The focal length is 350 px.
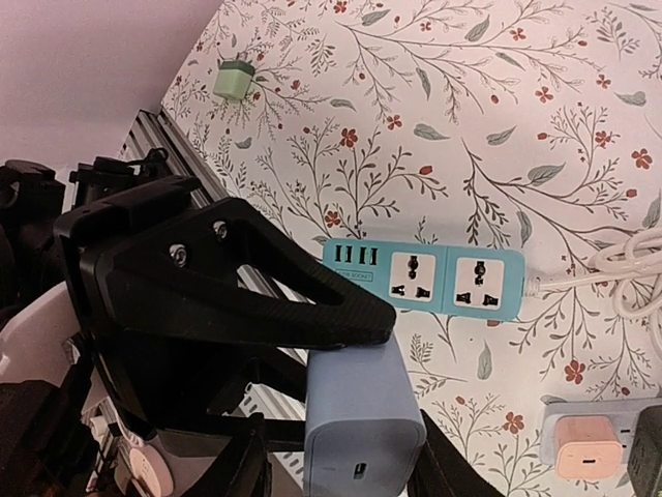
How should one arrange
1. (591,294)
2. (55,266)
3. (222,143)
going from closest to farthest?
1. (55,266)
2. (591,294)
3. (222,143)

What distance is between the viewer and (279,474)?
1.120 ft

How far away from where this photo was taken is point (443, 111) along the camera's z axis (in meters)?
0.27

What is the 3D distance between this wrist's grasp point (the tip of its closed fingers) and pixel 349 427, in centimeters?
2.9

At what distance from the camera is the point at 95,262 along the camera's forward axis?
0.271ft

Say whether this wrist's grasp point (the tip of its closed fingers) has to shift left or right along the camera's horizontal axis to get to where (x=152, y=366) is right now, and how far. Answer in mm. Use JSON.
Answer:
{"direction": "left", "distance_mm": 64}

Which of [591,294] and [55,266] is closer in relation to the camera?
[55,266]

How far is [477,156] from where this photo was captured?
257 mm

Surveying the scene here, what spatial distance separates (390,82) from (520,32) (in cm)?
13.0

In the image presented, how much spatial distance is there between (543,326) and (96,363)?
273 millimetres

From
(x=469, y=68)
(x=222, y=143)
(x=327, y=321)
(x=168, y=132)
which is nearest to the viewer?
(x=327, y=321)

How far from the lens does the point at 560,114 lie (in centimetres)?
22.2

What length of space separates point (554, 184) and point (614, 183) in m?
0.05

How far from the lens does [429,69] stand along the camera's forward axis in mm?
278

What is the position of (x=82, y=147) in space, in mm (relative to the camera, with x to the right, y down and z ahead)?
(-448, -176, 504)

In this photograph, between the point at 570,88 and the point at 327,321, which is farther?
the point at 570,88

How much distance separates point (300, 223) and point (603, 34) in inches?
13.11

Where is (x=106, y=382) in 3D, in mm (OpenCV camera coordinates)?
(-87, 52, 109)

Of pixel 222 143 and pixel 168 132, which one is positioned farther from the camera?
pixel 168 132

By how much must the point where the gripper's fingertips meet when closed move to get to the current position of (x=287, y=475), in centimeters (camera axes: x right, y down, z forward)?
(-5.3, 20.5, 24.3)

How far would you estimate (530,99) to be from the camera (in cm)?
23.4

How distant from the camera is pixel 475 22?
256 millimetres

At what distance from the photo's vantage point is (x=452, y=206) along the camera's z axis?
0.27 metres

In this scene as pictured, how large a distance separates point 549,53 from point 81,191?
477 mm

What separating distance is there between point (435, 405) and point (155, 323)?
249 millimetres

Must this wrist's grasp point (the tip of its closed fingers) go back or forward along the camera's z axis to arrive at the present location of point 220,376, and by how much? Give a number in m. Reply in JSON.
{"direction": "forward", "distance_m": 0.040}

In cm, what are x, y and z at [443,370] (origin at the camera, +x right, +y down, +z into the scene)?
(8.9, 10.0, 26.5)
